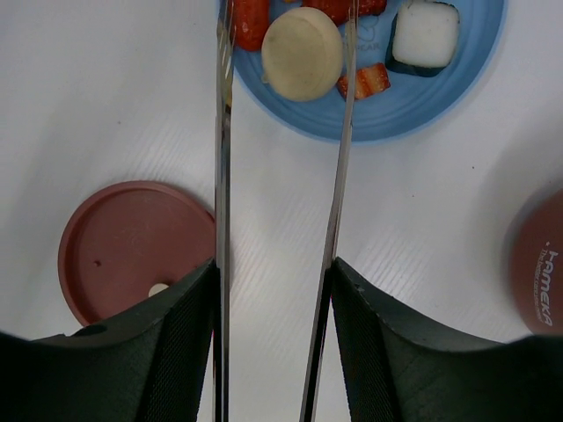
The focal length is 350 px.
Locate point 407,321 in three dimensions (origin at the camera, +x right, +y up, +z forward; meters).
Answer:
(0.030, -0.025, 0.081)

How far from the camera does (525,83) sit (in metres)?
0.259

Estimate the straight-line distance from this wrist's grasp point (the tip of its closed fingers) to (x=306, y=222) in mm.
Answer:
134

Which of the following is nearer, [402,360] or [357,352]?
[402,360]

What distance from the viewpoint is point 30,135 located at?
0.285 meters

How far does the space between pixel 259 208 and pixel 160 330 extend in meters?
0.209

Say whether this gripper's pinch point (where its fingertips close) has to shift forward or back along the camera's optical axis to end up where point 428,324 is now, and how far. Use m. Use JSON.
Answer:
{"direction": "back", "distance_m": 0.069}

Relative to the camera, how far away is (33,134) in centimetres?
28.4

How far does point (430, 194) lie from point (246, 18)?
19.0 cm

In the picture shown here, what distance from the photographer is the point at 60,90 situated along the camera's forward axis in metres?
0.279

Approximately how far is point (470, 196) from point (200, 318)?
24.4cm

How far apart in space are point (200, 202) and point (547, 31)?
295 mm

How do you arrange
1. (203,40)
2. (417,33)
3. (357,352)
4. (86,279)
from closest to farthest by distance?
1. (357,352)
2. (417,33)
3. (203,40)
4. (86,279)

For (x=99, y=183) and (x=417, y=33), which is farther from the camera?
(x=99, y=183)

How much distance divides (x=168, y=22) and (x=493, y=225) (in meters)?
0.304

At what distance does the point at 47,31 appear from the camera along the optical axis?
27.5 cm

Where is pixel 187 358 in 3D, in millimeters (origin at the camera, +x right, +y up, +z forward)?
(-25, -39, 93)

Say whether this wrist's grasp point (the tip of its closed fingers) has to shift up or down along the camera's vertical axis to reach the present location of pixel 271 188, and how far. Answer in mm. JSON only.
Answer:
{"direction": "up", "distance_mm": 41}

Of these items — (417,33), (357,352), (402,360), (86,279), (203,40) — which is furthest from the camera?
(86,279)

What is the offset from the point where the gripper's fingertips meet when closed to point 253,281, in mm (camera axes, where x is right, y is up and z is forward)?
(-19, -36, 138)

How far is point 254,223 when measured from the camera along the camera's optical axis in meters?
0.282

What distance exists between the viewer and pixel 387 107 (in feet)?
0.857

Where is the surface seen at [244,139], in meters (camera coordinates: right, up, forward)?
(-0.029, 0.060, 0.275)

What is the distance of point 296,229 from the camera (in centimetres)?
28.1

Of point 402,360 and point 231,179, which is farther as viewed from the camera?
point 231,179

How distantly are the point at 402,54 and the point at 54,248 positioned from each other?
316 millimetres

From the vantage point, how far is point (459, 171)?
26.9 centimetres
